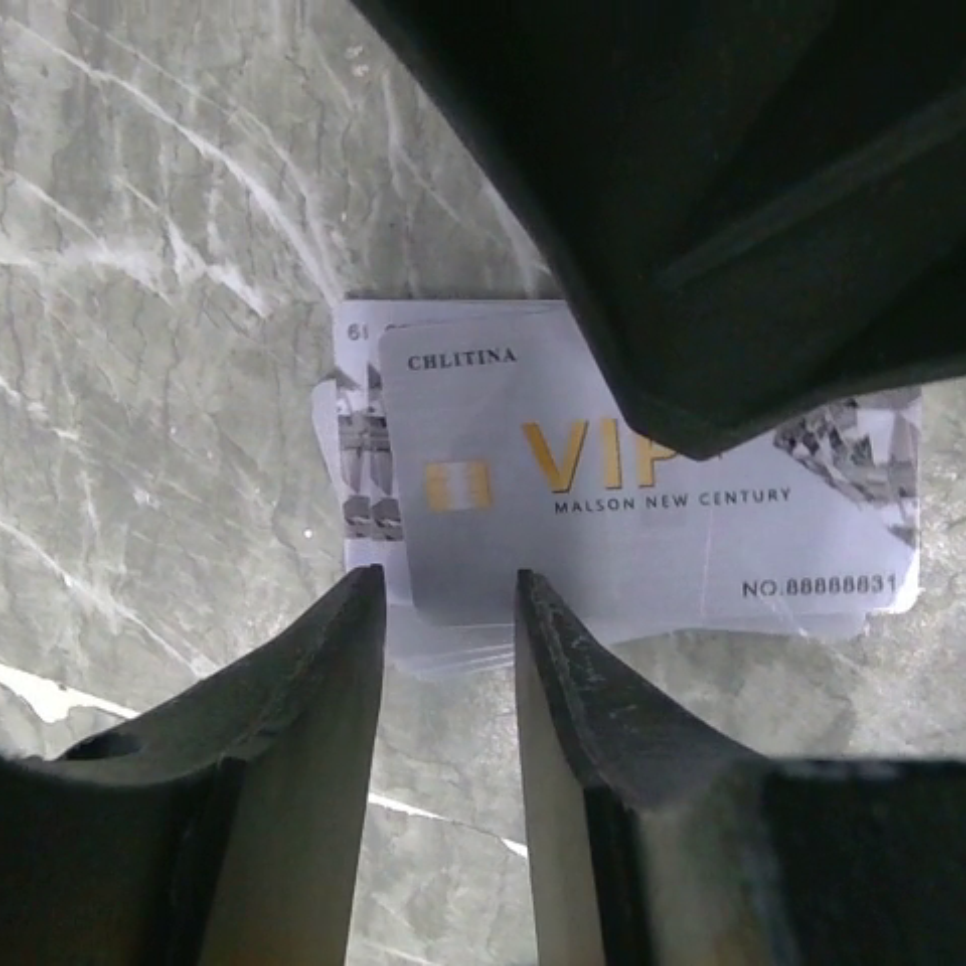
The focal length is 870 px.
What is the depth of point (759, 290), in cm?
8.3
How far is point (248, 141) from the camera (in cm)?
14.5
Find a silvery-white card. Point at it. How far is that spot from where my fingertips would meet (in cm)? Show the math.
Where the fingertips would meet: pixel (449, 590), depth ≈ 14.9 cm
Silvery-white card: pixel (767, 532), depth ≈ 14.7 cm
Ahead = object depth − fingertip depth = 14.7 − 14.9 = -0.2 cm
Right of the fingertips ≈ 5.4 cm
Down from the fingertips ≈ -1.0 cm
Total distance = √(ahead² + right² + down²) = √((-0.2)² + 5.4² + (-1.0)²) = 5.5 cm
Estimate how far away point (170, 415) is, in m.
0.16
